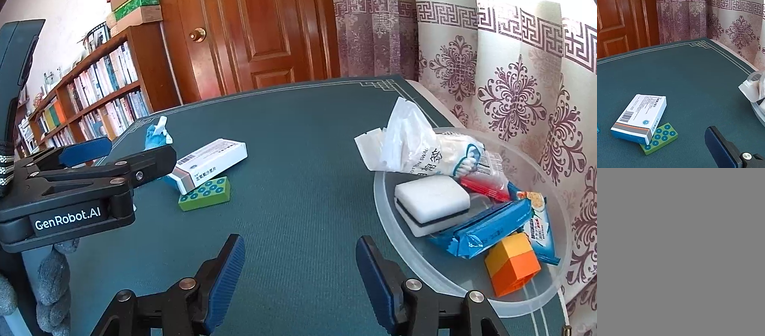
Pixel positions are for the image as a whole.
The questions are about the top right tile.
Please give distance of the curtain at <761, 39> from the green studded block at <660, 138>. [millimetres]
about 408 mm
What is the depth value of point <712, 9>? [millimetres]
about 586 mm
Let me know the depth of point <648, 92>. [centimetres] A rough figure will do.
about 30 cm
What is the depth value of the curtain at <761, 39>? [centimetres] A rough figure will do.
about 37 cm
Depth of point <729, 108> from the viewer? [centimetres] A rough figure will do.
about 28 cm
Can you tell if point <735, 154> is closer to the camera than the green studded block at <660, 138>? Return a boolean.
true
